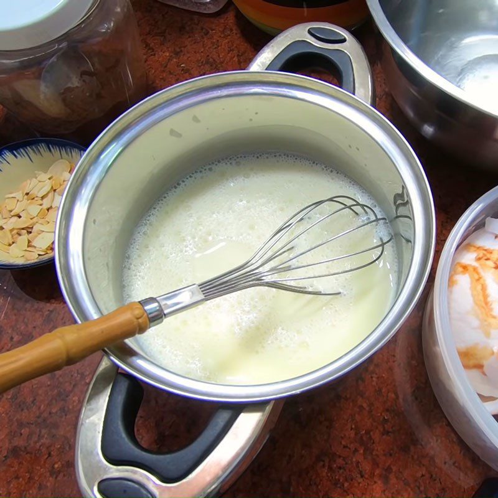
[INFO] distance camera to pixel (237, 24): 57.8 cm
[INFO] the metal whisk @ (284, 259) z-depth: 47.6 cm
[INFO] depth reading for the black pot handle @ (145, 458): 37.2 cm
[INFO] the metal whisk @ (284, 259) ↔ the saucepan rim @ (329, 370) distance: 11.5 cm
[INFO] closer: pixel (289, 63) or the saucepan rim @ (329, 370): The saucepan rim @ (329, 370)
